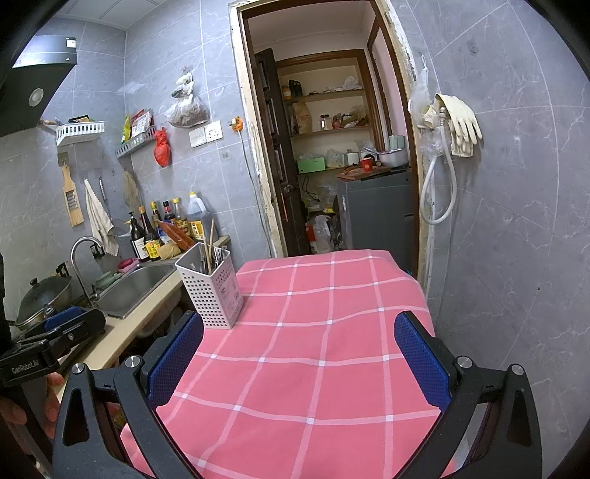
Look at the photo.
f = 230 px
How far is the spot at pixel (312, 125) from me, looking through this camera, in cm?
200.2 cm.

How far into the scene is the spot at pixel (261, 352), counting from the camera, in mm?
373 mm.

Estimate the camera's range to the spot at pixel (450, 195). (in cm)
80.0 cm.

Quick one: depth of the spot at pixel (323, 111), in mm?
1930 mm.

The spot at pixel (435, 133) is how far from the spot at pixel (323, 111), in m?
1.601 m.

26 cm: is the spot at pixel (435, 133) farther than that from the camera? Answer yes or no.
Yes.

